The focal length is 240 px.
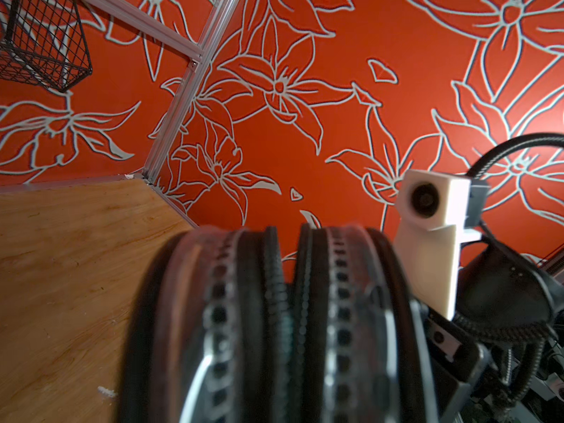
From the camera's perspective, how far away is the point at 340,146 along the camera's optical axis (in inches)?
24.66

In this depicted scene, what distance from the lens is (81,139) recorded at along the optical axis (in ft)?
1.911

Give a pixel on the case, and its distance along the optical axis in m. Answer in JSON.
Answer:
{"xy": [280, 329], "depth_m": 0.062}

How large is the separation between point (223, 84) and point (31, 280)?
1.933 feet

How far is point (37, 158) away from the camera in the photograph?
53.5 cm

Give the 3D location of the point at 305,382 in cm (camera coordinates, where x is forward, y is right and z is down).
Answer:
(5.9, 0.6, 3.9)

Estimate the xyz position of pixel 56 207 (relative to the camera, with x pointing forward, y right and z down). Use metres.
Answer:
(0.525, -0.476, -0.009)

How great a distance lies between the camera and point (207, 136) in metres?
0.751

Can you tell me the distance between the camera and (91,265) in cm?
47.8

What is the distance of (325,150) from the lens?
642 mm

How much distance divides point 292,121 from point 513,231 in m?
0.600

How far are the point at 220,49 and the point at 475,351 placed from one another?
0.803 metres

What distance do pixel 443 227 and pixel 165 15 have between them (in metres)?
0.697

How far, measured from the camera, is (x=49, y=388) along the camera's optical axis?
33.2cm

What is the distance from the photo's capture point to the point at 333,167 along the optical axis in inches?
25.34

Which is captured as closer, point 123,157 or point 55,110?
point 55,110

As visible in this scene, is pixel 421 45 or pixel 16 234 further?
pixel 421 45

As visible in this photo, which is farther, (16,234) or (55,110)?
(55,110)
